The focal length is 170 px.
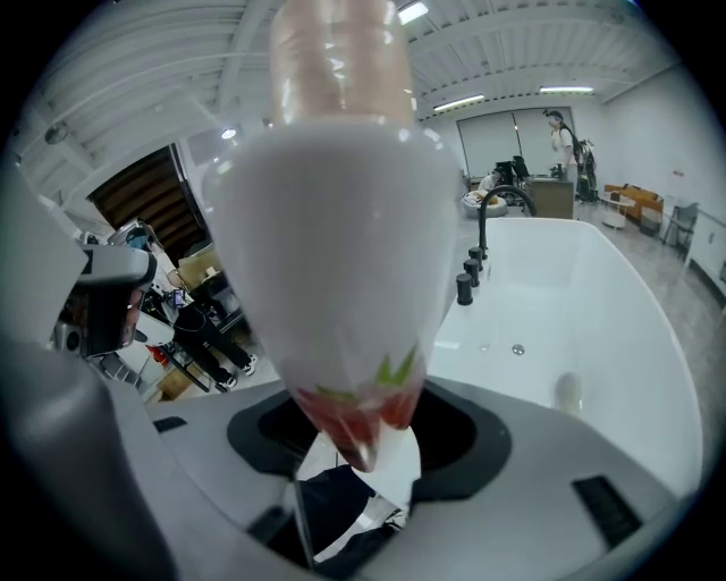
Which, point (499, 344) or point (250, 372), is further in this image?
point (250, 372)

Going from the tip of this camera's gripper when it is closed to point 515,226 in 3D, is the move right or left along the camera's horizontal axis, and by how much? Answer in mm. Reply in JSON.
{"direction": "right", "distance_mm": 995}

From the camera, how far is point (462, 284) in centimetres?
43.8

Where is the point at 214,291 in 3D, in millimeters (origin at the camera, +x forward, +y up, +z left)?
(1257, -6, 1381)

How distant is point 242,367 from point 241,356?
10.1 cm

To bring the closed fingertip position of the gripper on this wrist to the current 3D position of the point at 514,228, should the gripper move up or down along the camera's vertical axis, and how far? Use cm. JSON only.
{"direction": "up", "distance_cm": 46.4}

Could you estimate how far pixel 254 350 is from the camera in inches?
63.38

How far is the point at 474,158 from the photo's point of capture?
3895 mm

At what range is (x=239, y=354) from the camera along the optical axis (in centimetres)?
129.2

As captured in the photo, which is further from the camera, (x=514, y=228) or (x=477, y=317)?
(x=514, y=228)

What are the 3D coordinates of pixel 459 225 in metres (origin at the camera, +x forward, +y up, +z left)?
(2.814, 1.203, -1.719)

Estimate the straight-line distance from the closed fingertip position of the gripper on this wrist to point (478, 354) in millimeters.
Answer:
909

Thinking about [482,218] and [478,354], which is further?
[478,354]

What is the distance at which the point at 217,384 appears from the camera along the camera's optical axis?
1161 millimetres

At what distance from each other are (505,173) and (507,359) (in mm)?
5045

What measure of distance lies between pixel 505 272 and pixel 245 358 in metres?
2.253

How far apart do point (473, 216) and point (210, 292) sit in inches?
163.82

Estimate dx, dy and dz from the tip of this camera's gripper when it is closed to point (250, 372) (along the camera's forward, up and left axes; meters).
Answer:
(1.208, -0.710, 1.072)

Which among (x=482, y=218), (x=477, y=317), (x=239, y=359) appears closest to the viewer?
(x=477, y=317)

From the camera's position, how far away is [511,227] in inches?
35.61

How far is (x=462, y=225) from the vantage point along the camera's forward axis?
2.770m

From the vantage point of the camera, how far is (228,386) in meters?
1.174

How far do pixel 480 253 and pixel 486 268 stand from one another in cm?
8.0

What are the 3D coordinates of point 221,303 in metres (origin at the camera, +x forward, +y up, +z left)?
(1.743, -0.162, 1.794)

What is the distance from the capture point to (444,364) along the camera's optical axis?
34.3 centimetres

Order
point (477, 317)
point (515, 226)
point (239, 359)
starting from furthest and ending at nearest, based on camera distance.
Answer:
point (239, 359) > point (515, 226) > point (477, 317)

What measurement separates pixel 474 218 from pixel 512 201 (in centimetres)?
123.0
